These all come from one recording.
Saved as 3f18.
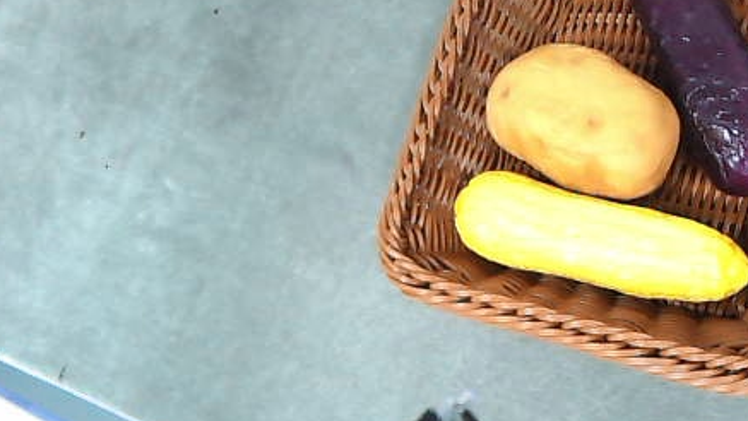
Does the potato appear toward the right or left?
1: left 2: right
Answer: 2: right
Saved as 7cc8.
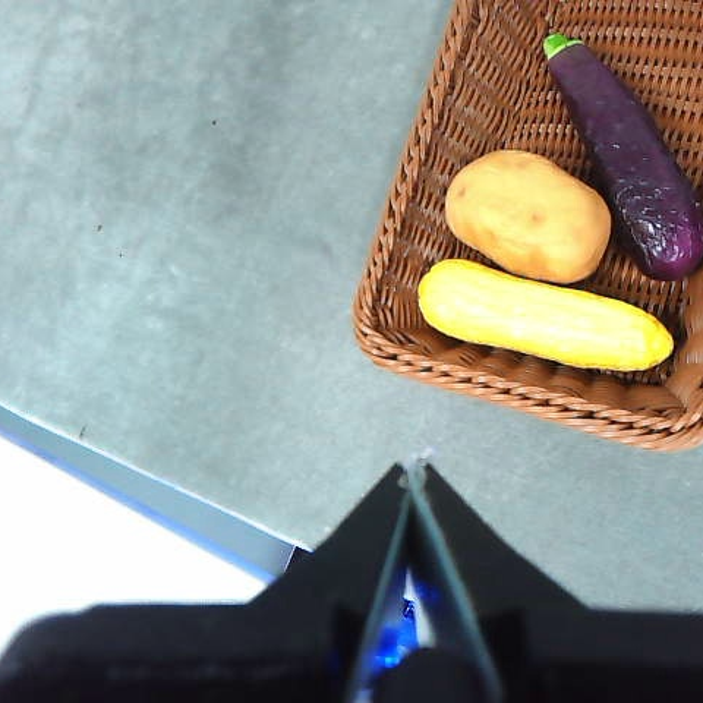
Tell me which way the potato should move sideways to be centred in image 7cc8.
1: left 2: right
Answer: 1: left
